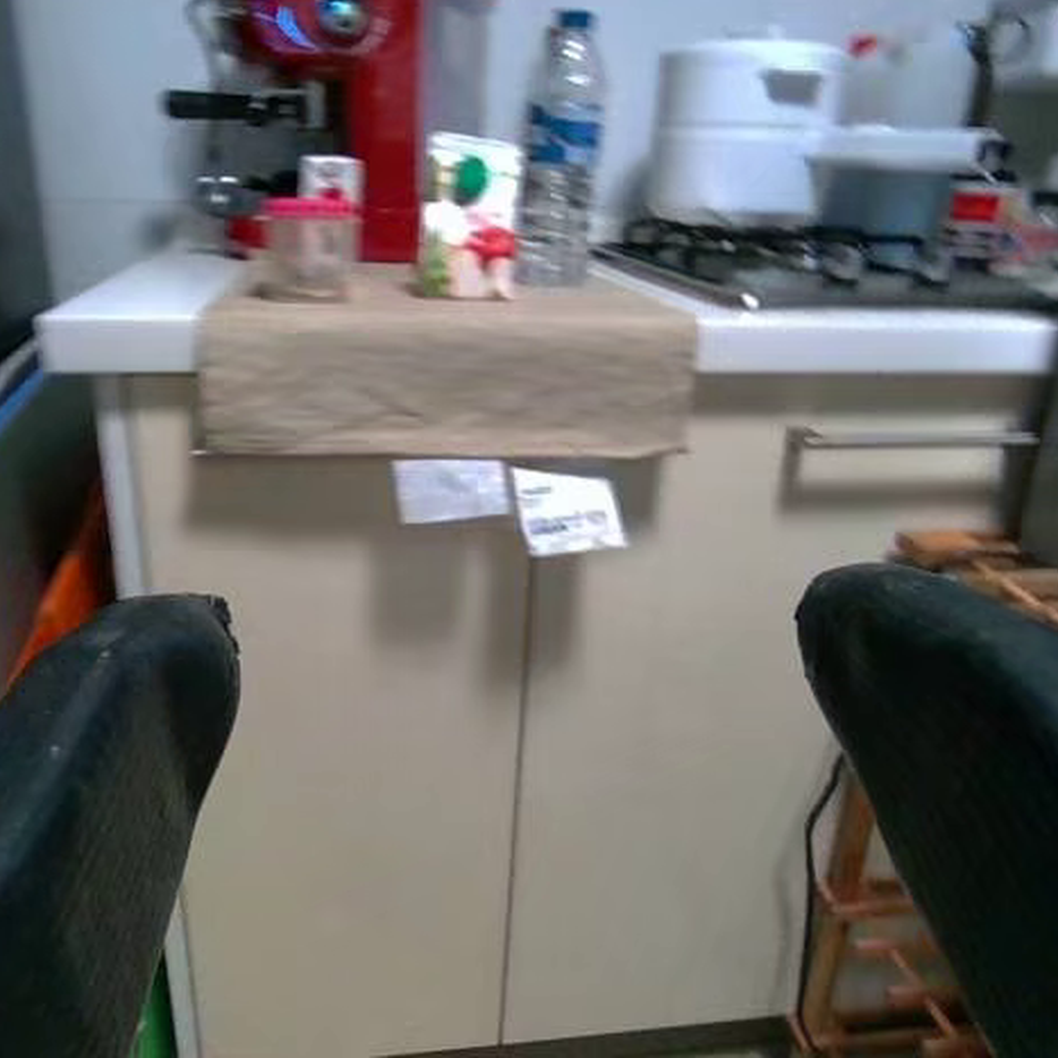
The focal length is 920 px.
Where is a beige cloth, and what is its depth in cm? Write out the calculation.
Position in the image: (565, 372)
Edges: (200, 358), (691, 365)
Size in the image = sqrt((691 - 200)^2 + (365 - 358)^2) = 491 px
Physical size: about 31.4 cm
Distance = focal length * physical size / size in the image = 920 * 31.4 / 491 = 58.8 cm
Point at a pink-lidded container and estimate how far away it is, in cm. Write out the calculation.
Position in the image: (313, 232)
Edges: (269, 247), (357, 251)
Size in the image = sqrt((357 - 269)^2 + (251 - 247)^2) = 88 px
Physical size: about 5.9 cm
Distance = focal length * physical size / size in the image = 920 * 5.9 / 88 = 61.7 cm
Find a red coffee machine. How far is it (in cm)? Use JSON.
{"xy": [334, 32], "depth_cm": 79.2}
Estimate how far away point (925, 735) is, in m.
0.08
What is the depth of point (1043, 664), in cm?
6.9
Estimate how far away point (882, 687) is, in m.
0.09
